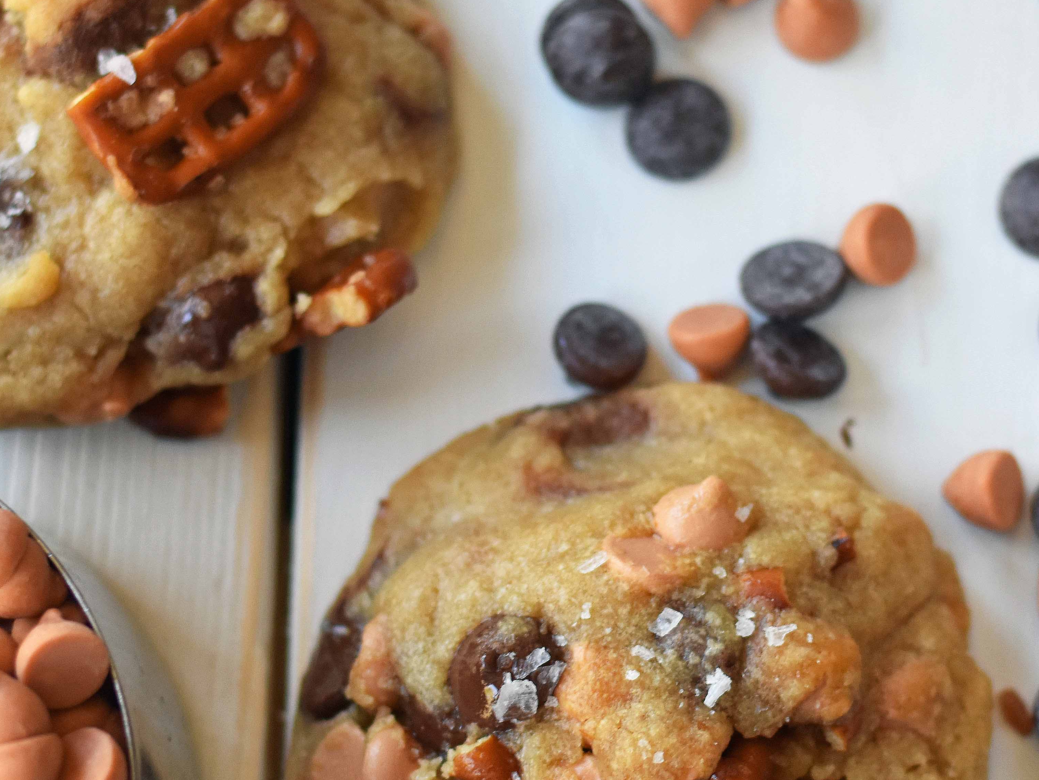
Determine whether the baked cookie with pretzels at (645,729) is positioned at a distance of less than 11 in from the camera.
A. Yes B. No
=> A. Yes
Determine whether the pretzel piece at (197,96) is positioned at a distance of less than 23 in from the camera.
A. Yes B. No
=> A. Yes
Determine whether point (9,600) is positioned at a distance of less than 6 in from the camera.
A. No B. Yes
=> A. No
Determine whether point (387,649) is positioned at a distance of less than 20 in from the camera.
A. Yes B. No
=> A. Yes
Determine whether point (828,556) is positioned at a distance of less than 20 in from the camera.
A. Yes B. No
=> A. Yes
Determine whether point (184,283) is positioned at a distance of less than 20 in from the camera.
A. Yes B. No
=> A. Yes
